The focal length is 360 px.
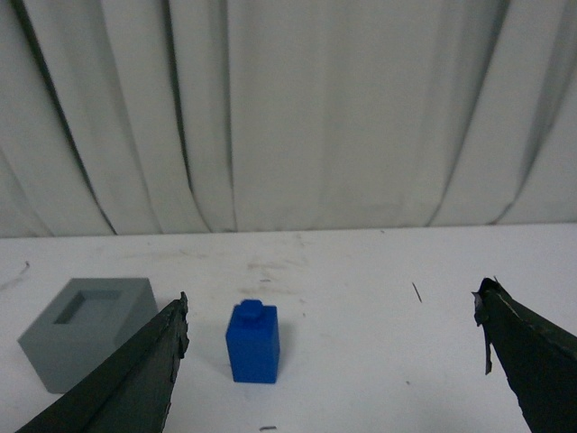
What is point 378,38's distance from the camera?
44.1cm

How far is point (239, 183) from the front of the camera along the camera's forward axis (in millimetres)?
561

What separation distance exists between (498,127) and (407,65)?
164 mm

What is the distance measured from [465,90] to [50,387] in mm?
604

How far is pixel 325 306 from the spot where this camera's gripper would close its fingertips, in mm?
376

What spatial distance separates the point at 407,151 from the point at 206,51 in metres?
0.309

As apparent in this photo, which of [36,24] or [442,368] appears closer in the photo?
[442,368]

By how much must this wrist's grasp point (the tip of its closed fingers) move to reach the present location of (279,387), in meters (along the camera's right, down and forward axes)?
(-0.017, 0.147, 0.264)

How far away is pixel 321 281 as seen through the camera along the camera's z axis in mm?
507

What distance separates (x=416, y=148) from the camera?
1.725 ft

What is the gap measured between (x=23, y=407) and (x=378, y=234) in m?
0.513

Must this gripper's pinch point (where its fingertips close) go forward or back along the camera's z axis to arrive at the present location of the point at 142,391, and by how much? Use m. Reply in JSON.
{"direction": "back", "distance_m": 0.024}

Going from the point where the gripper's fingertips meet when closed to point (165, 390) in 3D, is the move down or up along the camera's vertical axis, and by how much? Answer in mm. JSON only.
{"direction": "down", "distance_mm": 19}

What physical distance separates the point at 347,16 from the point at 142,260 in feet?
1.480

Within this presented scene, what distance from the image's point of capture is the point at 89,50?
1.467ft

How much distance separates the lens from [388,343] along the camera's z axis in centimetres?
41.0

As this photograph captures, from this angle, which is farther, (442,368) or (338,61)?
(338,61)

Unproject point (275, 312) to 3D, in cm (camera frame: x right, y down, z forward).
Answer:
(-1.3, 9.1, 35.6)

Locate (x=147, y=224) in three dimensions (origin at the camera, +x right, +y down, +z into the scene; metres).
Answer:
(-0.244, 0.006, 0.617)

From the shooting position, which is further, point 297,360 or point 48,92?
point 48,92

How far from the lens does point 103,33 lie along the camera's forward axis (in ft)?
1.443

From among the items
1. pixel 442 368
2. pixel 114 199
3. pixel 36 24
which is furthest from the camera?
pixel 114 199

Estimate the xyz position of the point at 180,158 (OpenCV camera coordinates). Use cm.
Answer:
(-15.9, -9.2, 52.5)

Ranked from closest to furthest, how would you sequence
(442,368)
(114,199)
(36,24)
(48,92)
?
(442,368) → (36,24) → (48,92) → (114,199)

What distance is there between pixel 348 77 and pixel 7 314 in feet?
1.803

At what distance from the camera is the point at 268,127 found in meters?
0.505

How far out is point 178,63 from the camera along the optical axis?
0.452m
